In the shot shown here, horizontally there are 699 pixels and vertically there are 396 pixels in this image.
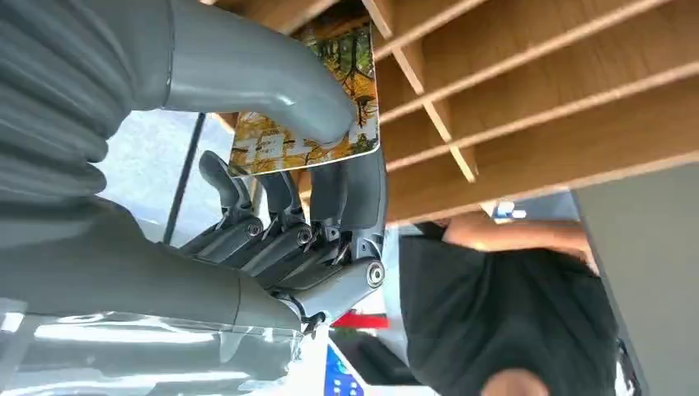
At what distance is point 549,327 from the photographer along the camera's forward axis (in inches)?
24.64

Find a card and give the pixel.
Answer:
(361, 85)
